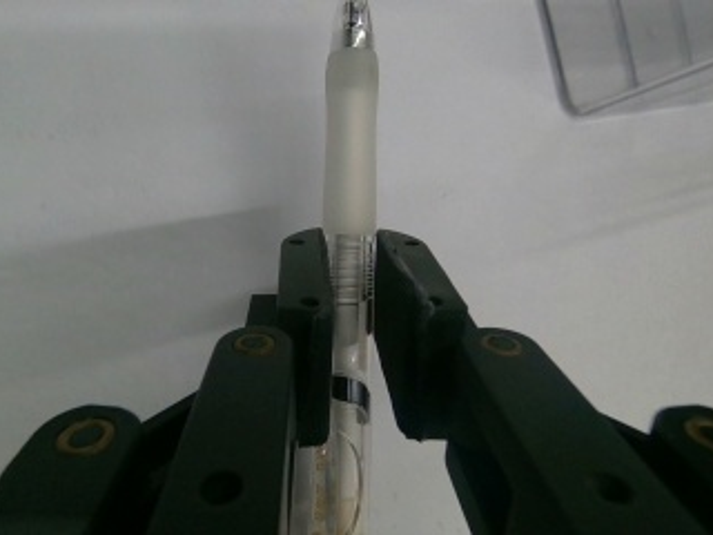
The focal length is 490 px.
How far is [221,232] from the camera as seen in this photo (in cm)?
12.0

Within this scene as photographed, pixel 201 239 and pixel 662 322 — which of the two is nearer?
pixel 201 239

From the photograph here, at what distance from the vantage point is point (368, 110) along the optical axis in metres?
0.102

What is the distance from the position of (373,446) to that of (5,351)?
0.305 feet

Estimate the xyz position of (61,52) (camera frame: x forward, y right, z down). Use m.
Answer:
(0.105, -0.068, -0.049)

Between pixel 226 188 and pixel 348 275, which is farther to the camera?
pixel 226 188

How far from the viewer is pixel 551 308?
0.565 feet

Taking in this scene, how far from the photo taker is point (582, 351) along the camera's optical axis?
6.99 inches

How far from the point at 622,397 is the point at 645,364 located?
0.018m

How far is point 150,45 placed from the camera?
115 mm

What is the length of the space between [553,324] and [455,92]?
0.085 meters

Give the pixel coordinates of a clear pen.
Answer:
[350, 134]

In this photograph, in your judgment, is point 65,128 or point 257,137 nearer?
point 65,128

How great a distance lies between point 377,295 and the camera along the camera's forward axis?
100 mm

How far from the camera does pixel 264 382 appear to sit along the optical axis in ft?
0.211

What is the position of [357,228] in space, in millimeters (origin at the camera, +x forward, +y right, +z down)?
(100, 0, -8)

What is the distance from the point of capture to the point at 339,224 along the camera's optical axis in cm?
10.0

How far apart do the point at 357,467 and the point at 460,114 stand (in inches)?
4.51
